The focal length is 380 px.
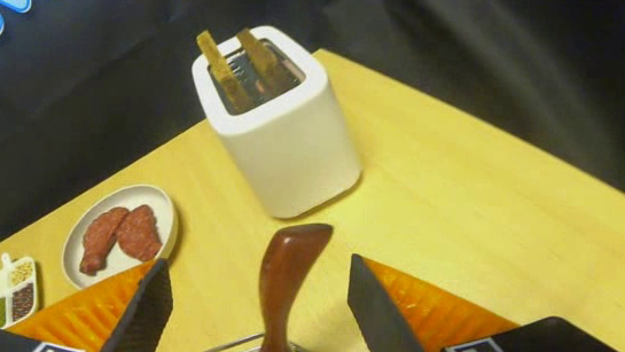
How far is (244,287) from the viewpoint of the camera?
0.364 m

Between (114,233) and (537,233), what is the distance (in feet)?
1.649

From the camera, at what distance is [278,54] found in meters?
0.376

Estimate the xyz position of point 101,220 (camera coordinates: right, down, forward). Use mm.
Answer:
(-302, 87, 474)

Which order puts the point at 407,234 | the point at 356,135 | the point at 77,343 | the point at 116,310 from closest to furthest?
1. the point at 77,343
2. the point at 116,310
3. the point at 407,234
4. the point at 356,135

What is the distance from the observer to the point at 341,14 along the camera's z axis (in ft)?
2.534

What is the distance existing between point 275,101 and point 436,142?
0.210 metres

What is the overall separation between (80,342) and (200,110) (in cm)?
67.5

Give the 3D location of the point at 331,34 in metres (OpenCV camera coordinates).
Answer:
(0.053, -0.368, 0.801)

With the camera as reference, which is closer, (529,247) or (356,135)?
(529,247)

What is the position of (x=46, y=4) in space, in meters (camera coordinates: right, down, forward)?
(-0.447, -0.314, 0.435)

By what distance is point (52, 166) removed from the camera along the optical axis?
1.903 ft

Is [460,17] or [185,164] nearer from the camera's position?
[185,164]

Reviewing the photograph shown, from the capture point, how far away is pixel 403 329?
0.100 metres

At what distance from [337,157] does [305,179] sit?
0.129 feet

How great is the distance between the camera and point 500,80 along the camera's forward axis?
66.7 centimetres

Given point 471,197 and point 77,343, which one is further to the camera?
point 471,197

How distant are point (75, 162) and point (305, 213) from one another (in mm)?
489

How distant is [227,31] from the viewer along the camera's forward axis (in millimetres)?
663

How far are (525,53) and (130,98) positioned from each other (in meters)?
0.781

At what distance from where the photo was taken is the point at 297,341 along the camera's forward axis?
304 millimetres

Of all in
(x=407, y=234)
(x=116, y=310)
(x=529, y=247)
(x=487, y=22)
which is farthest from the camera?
(x=487, y=22)

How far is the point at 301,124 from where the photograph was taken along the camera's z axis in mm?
315
